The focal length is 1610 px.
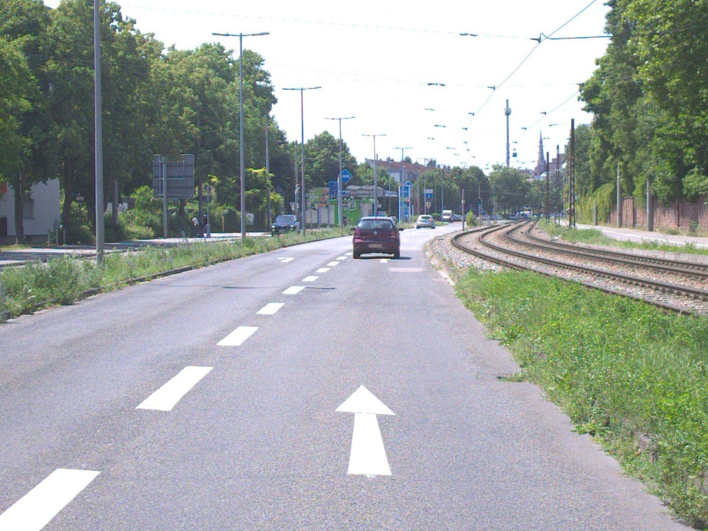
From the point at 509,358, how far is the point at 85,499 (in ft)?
31.6

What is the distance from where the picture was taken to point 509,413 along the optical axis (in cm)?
1269

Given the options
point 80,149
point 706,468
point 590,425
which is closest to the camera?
point 706,468

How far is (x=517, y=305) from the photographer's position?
75.0ft

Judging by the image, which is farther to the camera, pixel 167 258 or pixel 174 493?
pixel 167 258

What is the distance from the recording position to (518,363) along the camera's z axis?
55.7 ft

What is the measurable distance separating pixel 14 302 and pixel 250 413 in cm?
1052

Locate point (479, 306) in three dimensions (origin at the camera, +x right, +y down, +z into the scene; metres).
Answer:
(2.06, 0.67, 26.48)

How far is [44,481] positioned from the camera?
910cm

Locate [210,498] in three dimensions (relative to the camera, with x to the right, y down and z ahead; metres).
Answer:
(-0.79, 1.26, 8.76)

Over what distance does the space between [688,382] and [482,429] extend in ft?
5.69

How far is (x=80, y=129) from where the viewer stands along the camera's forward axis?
257 ft

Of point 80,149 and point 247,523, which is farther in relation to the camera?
point 80,149

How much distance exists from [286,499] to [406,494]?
0.71 metres

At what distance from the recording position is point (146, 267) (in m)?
34.2

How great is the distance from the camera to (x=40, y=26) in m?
79.5

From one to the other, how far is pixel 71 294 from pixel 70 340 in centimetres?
683

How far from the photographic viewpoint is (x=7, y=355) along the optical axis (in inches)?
691

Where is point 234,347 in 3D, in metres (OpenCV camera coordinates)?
(-1.35, 0.93, 18.18)

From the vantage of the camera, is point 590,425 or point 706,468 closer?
point 706,468

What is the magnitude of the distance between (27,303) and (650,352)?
39.9ft

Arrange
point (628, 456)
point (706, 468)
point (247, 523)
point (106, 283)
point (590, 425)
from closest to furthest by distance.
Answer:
1. point (247, 523)
2. point (706, 468)
3. point (628, 456)
4. point (590, 425)
5. point (106, 283)

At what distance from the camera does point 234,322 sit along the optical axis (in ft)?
73.2
